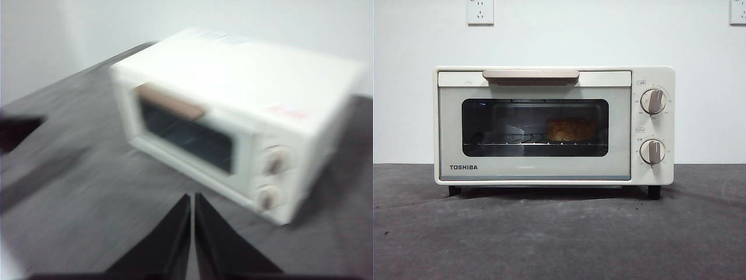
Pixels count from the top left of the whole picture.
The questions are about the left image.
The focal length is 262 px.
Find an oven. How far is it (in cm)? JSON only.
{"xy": [233, 117], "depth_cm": 35.3}
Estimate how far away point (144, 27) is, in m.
1.069
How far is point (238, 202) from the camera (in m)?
0.472
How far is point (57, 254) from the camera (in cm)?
42.2
